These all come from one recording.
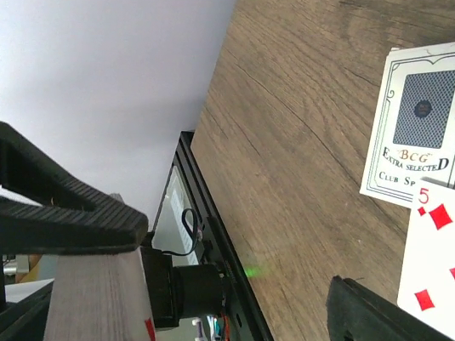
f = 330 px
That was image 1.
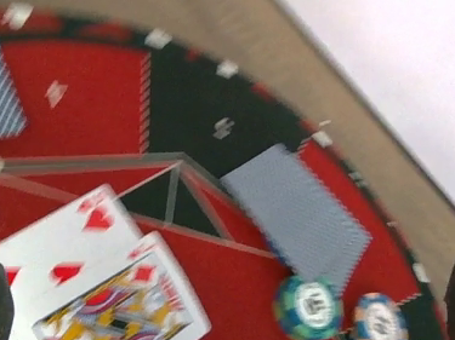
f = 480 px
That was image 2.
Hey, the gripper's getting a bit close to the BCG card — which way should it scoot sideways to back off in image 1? left
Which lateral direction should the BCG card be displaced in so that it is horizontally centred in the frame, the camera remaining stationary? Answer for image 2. right
